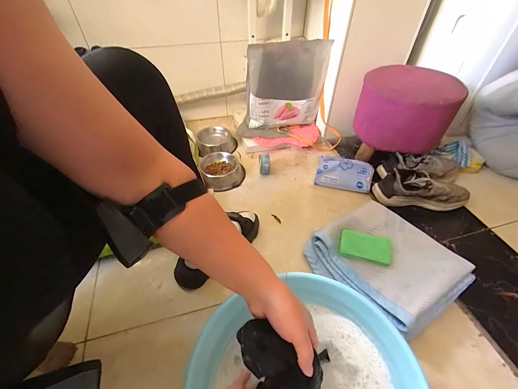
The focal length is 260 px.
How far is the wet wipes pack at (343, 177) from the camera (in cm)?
83.9
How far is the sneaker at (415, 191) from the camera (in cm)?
77.3
